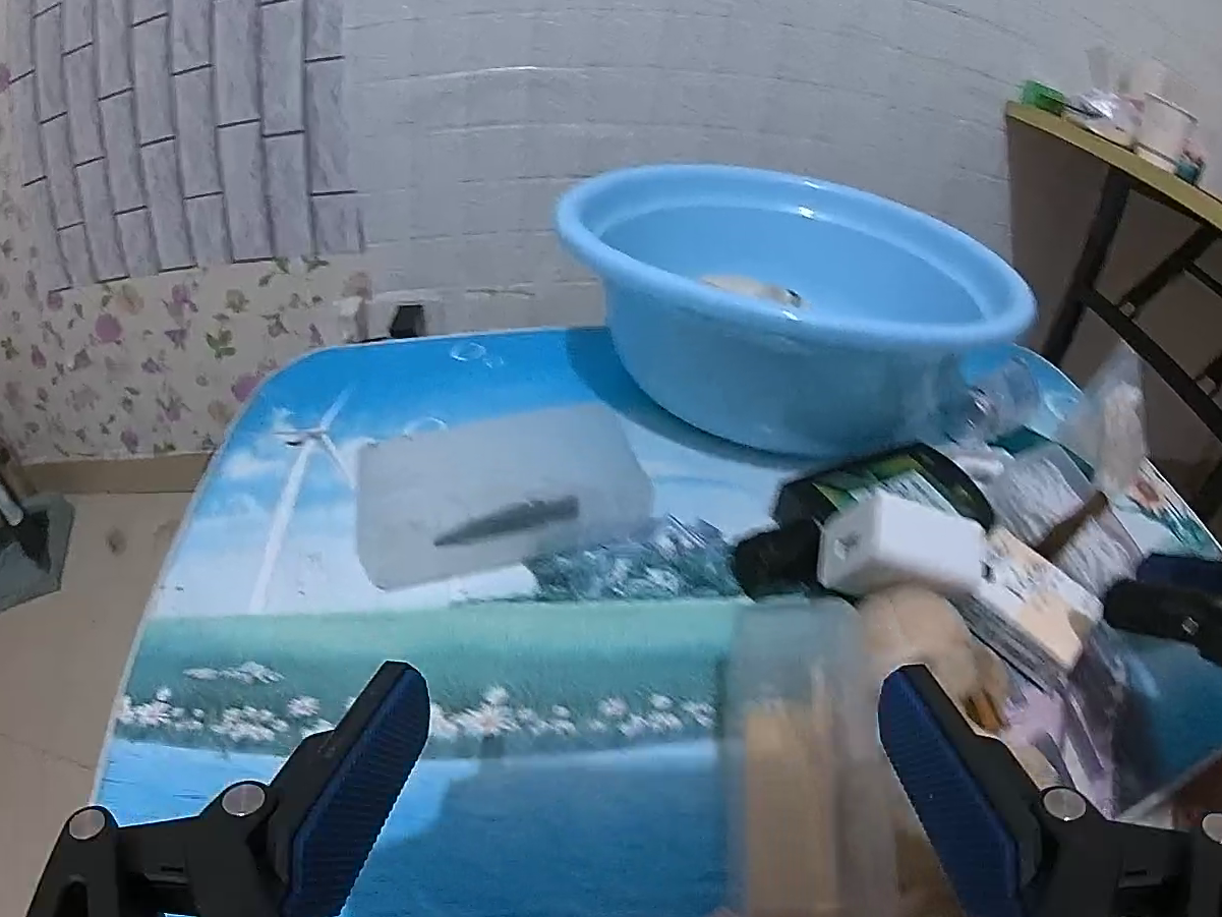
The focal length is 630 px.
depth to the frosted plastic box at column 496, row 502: 22.3 centimeters
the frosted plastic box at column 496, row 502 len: 11.2 centimeters
